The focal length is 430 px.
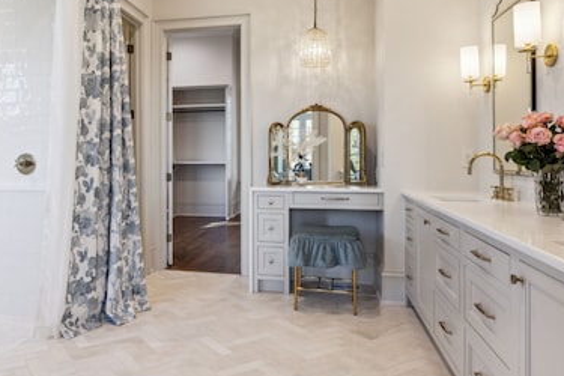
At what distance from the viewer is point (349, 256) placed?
3.09 meters

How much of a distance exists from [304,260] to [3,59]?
8.83 ft

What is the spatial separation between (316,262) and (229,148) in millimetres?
4081

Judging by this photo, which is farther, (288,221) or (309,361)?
(288,221)

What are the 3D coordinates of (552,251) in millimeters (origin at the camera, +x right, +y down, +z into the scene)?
(717, 166, 1330)

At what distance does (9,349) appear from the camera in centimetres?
229

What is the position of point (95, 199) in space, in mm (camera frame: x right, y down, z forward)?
(-1223, 76, 2632)

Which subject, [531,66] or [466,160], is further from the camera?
[466,160]

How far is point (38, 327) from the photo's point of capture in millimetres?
2432

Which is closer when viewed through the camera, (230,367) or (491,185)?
(230,367)

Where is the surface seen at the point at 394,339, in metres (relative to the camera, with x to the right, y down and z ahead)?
(0.65, 0.90, 2.82)

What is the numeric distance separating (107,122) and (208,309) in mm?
1523

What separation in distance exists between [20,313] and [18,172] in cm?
101

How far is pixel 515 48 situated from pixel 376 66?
1.21 m

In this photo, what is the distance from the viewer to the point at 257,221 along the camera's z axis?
3.45 metres

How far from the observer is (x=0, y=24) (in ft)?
9.27

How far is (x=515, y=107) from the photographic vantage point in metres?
2.78

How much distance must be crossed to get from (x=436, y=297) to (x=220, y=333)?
1268 millimetres

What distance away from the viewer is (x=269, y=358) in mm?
2444

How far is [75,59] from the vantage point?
2.43 meters

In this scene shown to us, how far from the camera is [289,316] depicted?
10.1 ft

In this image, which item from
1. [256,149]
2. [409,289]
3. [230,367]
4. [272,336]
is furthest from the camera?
[256,149]

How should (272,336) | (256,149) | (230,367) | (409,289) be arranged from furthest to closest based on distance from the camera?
(256,149), (409,289), (272,336), (230,367)
